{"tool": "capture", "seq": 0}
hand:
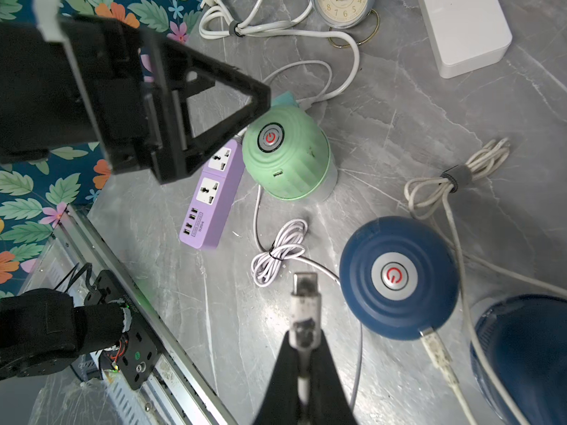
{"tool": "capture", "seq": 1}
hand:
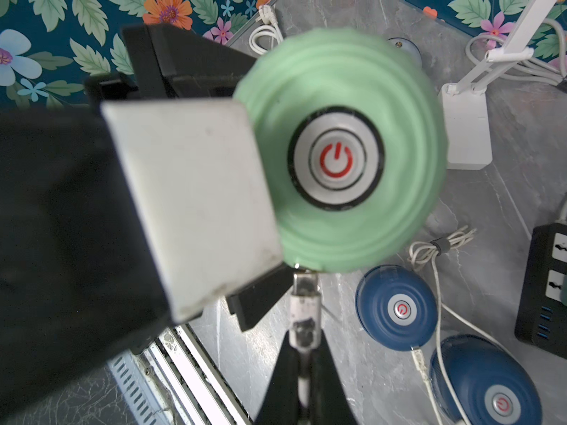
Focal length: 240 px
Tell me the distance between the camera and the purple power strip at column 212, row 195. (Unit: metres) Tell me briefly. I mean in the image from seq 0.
Close to 0.359m.
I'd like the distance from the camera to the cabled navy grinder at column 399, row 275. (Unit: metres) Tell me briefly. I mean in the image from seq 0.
Around 0.157m.
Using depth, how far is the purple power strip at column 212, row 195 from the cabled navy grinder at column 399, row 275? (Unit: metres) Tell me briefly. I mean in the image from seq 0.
Close to 0.280m.
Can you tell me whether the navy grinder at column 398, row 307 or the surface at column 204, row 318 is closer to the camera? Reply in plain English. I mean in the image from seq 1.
The navy grinder at column 398, row 307, by the look of it.
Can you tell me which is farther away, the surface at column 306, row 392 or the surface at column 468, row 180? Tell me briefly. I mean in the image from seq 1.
The surface at column 468, row 180 is deeper.
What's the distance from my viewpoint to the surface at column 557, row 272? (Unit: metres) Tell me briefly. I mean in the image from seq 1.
That's 0.290m.
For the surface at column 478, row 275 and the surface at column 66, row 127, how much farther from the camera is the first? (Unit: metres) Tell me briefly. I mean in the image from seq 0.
The surface at column 478, row 275 is 0.097m farther back.
